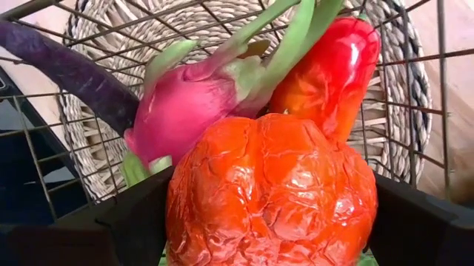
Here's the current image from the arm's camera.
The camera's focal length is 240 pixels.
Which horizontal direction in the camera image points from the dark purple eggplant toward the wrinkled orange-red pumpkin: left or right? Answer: right
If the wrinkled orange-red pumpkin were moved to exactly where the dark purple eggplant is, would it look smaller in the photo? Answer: yes
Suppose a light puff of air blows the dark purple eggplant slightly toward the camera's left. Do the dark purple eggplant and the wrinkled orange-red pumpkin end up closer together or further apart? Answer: further apart
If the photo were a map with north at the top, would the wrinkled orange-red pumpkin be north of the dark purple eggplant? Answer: no
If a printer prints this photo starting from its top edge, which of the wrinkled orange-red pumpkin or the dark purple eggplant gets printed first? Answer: the dark purple eggplant
